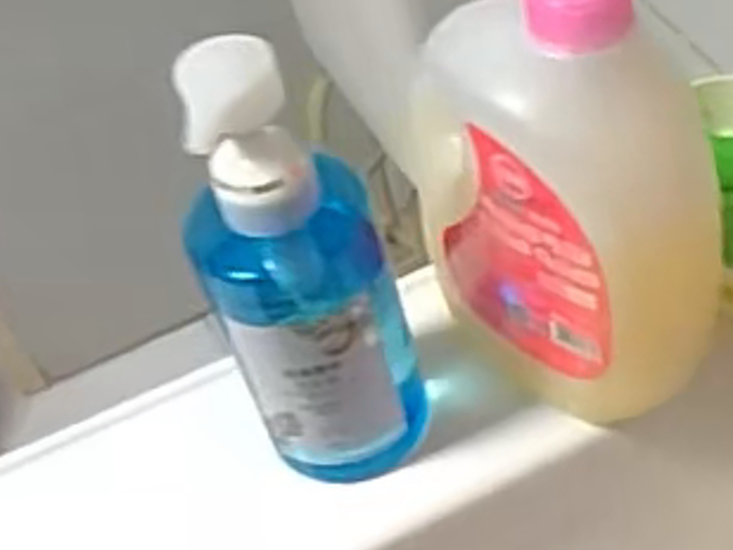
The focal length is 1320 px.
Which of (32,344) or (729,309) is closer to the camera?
(729,309)

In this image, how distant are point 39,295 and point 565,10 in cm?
158.4

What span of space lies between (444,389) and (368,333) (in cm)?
9.5

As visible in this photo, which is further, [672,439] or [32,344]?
[32,344]

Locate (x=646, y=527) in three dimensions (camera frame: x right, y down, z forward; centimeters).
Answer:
(12.2, 11.1, 56.7)

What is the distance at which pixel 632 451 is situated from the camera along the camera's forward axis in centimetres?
55.5

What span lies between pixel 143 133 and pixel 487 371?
1.237 m

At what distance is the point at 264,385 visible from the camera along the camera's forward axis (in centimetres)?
52.1

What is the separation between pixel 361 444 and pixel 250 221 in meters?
0.110

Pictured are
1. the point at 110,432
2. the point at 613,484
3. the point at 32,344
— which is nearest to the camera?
the point at 613,484

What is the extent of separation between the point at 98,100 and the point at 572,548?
1281mm

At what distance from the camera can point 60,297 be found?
1928 mm

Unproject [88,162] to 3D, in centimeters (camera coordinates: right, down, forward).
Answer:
(-35.0, -14.2, 178.7)

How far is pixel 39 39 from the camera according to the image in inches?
65.62

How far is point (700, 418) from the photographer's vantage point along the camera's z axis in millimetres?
564

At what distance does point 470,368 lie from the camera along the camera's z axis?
58.0 cm

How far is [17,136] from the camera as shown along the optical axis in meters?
1.771

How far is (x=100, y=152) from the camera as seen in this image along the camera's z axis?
177.7cm

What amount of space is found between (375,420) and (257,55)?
0.156 metres

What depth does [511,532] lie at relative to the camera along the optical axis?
540 millimetres

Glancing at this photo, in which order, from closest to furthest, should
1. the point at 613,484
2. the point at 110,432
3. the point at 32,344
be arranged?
the point at 613,484 < the point at 110,432 < the point at 32,344

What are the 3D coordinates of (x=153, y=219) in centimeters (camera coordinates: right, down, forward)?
(-27.9, -7.2, 183.9)
